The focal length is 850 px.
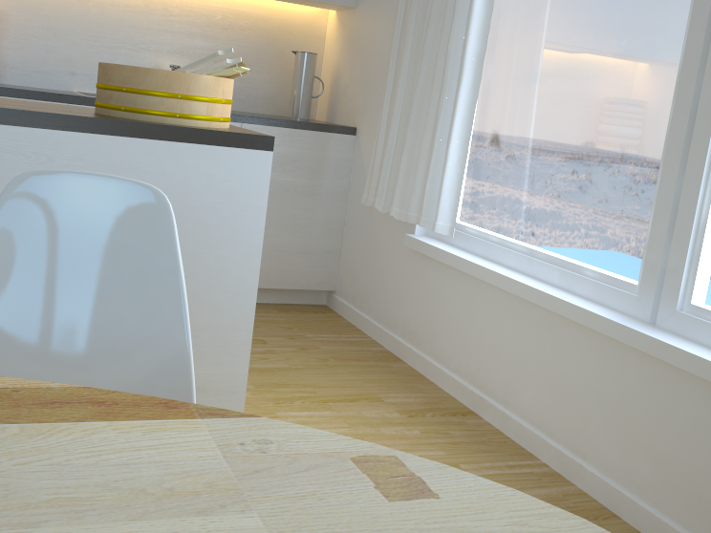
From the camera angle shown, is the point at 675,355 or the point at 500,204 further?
the point at 500,204

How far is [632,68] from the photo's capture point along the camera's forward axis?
2.62 metres

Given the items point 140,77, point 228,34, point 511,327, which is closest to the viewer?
point 140,77

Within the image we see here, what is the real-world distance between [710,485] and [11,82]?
354 cm

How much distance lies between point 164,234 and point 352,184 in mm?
2992

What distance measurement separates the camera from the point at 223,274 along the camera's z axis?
2.26 m

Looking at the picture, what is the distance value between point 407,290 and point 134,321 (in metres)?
2.44

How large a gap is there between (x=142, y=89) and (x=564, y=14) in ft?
5.05

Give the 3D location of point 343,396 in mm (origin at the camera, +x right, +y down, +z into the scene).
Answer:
(-45, 480, 3131)

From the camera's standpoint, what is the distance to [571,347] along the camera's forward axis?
2.69 meters

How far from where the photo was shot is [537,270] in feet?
9.71

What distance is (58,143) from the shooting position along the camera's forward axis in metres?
2.01

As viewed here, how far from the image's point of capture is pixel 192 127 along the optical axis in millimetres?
2154

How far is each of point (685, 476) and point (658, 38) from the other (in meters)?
1.25

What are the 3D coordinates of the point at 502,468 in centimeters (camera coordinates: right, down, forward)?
(46, 63, 269)

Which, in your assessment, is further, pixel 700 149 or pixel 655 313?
pixel 655 313

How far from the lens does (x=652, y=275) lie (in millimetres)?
2472

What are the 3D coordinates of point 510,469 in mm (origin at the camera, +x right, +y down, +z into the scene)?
(486, 636, 2689)

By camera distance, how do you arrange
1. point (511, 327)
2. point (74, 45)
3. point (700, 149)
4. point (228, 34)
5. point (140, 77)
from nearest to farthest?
point (140, 77) → point (700, 149) → point (511, 327) → point (74, 45) → point (228, 34)

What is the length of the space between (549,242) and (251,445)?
2.30 m

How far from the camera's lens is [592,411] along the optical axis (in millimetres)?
2591

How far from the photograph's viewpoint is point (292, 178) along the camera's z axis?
4180 millimetres

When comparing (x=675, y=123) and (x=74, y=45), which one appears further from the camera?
(x=74, y=45)
